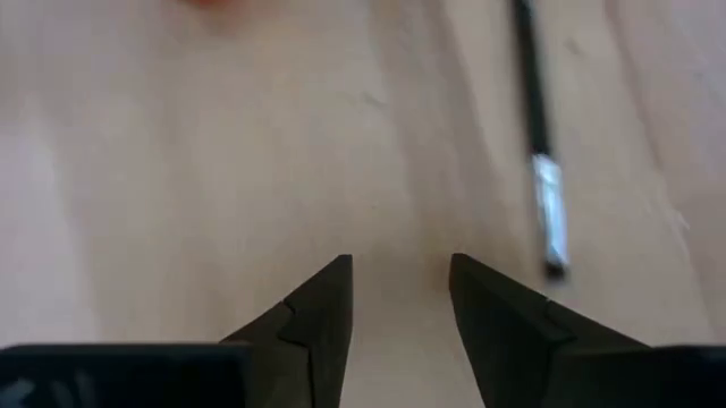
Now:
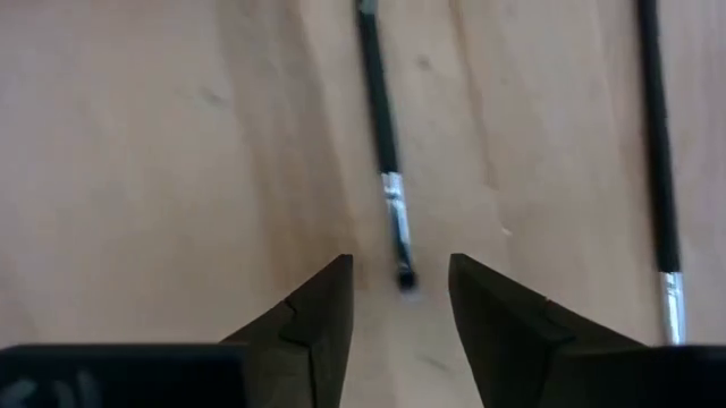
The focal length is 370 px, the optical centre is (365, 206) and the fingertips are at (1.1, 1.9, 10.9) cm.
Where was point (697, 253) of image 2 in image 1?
out of view
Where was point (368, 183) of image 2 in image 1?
[520, 174]
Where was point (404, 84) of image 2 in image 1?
[558, 76]
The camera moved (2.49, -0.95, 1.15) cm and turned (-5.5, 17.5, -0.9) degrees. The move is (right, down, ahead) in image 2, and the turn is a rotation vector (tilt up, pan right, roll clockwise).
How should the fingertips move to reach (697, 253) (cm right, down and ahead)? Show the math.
Match in image 1: out of view, so can't triangulate
Depth ≈ 13.3 cm
Right of the camera ≈ 12.1 cm
Down from the camera ≈ 1.7 cm
Offset = (right, down, depth) - fingertips = (12.1, 1.7, 13.3) - (1.1, 1.9, 10.9) = (11.0, -0.2, 2.4) cm
Would closing now pinch that exact spot? no
